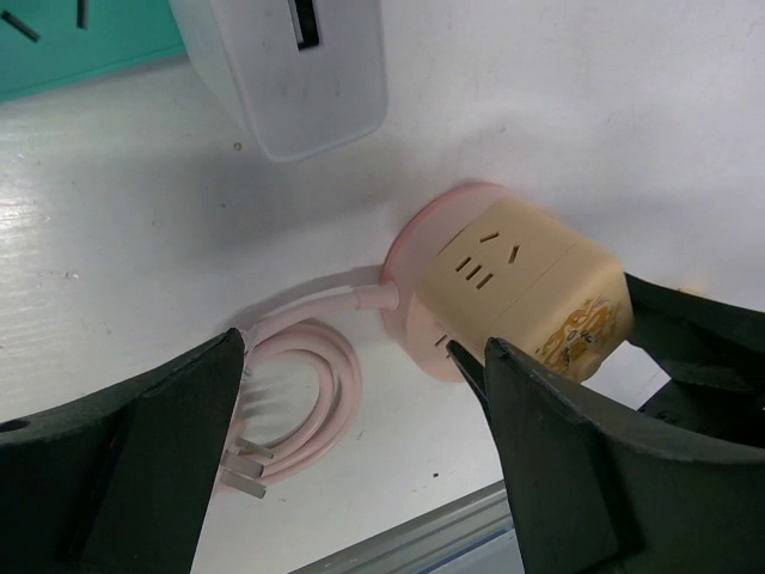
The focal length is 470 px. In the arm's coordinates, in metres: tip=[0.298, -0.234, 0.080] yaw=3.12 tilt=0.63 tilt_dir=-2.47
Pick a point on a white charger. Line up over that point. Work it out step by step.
White charger: at (293, 68)
Going straight down, the gripper lands at: (291, 263)
Offset right in the image ≈ -0.023 m
Offset up in the image ≈ 0.082 m
Image right, in the arm's axes = (cos(yaw), sin(yaw)) = (cos(3.12), sin(3.12)) = (-1.000, 0.022)
Image up, in the arm's axes = (-sin(yaw), cos(yaw)) = (-0.022, -1.000)
Move = offset right * image right + offset up * image up = -0.023 * (-1.000, 0.022) + 0.082 * (-0.022, -1.000) = (0.021, -0.083) m
Goal = tip + move = (0.298, -0.234) + (0.021, -0.083) = (0.319, -0.317) m
Length of the move = sqrt(0.021^2 + (-0.083)^2) = 0.086 m
Lined up before the move (within 0.02 m)? 0.086 >= 0.02, so no
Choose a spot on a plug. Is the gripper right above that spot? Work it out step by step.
Plug: at (506, 272)
Going straight down, the gripper lands at: (291, 263)
Offset right in the image ≈ 0.055 m
Offset up in the image ≈ 0.014 m
Image right, in the arm's axes = (cos(yaw), sin(yaw)) = (cos(3.12), sin(3.12)) = (-1.000, 0.022)
Image up, in the arm's axes = (-sin(yaw), cos(yaw)) = (-0.022, -1.000)
Move = offset right * image right + offset up * image up = 0.055 * (-1.000, 0.022) + 0.014 * (-0.022, -1.000) = (-0.055, -0.013) m
Goal = tip + move = (0.298, -0.234) + (-0.055, -0.013) = (0.243, -0.247) m
Length of the move = sqrt((-0.055)^2 + (-0.013)^2) = 0.057 m
Lined up (within 0.02 m)? 0.057 >= 0.02, so no
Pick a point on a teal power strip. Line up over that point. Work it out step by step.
Teal power strip: at (56, 42)
Going straight down, the gripper lands at: (291, 263)
Offset right in the image ≈ -0.062 m
Offset up in the image ≈ 0.086 m
Image right, in the arm's axes = (cos(yaw), sin(yaw)) = (cos(3.12), sin(3.12)) = (-1.000, 0.022)
Image up, in the arm's axes = (-sin(yaw), cos(yaw)) = (-0.022, -1.000)
Move = offset right * image right + offset up * image up = -0.062 * (-1.000, 0.022) + 0.086 * (-0.022, -1.000) = (0.060, -0.087) m
Goal = tip + move = (0.298, -0.234) + (0.060, -0.087) = (0.358, -0.321) m
Length of the move = sqrt(0.060^2 + (-0.087)^2) = 0.106 m
Lined up before the move (within 0.02 m)? 0.106 >= 0.02, so no
